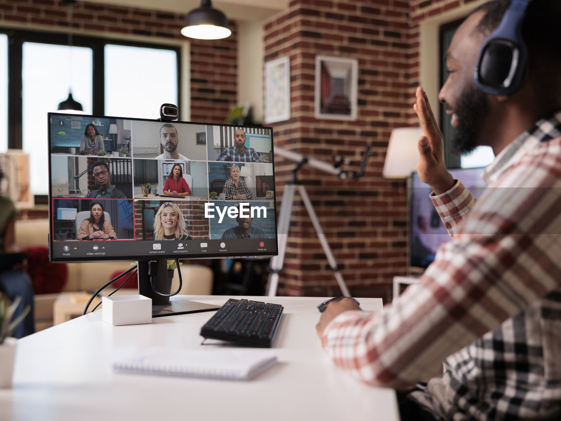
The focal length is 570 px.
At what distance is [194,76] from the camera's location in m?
5.59

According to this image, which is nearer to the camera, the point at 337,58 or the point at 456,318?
the point at 456,318

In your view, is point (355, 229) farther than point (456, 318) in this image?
Yes

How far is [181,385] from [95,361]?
0.72ft

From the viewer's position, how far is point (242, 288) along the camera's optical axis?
14.9 ft

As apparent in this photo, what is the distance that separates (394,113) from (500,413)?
12.7 feet

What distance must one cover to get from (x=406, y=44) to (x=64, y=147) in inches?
146

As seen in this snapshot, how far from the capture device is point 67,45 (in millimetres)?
5189

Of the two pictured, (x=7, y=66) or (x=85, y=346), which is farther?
(x=7, y=66)

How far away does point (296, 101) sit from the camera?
4187 millimetres

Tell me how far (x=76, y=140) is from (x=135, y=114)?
4.23 meters

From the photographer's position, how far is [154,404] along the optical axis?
803 millimetres

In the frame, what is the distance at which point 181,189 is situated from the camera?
151 cm

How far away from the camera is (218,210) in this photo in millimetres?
1559

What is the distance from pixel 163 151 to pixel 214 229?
25 cm

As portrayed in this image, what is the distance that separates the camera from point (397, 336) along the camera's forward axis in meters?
0.79

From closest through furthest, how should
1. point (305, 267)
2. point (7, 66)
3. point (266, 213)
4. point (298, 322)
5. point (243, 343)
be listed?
point (243, 343)
point (298, 322)
point (266, 213)
point (305, 267)
point (7, 66)

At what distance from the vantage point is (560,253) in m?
0.76

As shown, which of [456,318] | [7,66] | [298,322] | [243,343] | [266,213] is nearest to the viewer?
[456,318]

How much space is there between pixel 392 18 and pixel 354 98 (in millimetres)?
767

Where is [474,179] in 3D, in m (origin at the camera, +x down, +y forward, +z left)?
(-0.19, 3.46, -1.19)

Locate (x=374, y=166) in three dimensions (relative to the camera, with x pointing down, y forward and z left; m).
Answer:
(-0.35, 4.45, -0.74)

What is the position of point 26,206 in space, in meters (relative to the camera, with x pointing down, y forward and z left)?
(-0.04, 4.89, 2.18)
